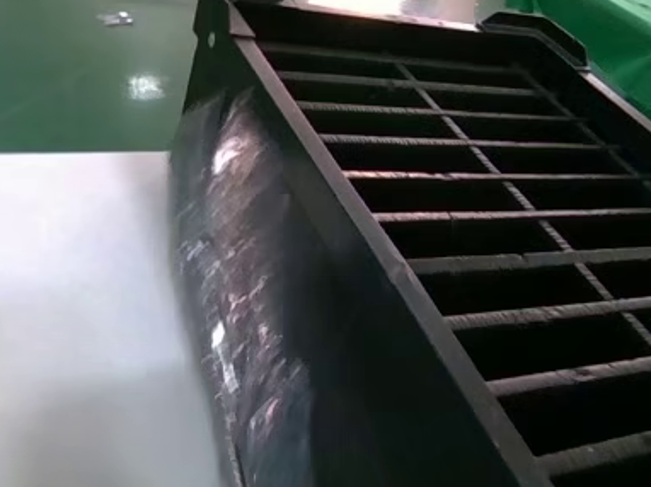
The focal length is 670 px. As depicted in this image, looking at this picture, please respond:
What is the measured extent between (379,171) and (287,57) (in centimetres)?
12.0

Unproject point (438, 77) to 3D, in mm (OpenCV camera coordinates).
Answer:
(92, -136, 570)

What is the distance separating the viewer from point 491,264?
1.224ft

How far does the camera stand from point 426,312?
0.288 metres

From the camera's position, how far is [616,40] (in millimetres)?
1573

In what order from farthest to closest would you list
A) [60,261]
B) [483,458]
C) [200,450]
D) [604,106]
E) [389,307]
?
1. [604,106]
2. [60,261]
3. [200,450]
4. [389,307]
5. [483,458]

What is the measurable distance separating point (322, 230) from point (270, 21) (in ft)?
0.709

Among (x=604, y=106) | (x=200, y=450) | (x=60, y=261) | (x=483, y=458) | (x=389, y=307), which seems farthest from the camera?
(x=604, y=106)

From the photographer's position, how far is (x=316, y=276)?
0.349 meters

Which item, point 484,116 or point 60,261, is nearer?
point 60,261

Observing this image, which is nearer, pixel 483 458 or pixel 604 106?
pixel 483 458

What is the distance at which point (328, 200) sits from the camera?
1.111 feet

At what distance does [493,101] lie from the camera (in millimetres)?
561

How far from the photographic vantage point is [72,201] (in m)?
0.483

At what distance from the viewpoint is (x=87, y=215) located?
1.567 ft

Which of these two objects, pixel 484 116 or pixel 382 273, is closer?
pixel 382 273

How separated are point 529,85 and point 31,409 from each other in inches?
18.79

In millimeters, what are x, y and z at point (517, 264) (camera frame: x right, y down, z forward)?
(104, 12, 382)

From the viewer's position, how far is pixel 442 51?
1.913 ft

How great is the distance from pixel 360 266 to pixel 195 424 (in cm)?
14.6

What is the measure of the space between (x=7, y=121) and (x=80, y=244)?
4.844ft

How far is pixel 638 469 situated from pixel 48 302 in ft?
1.100

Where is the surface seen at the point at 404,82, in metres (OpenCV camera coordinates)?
(0.058, -0.121, 0.520)
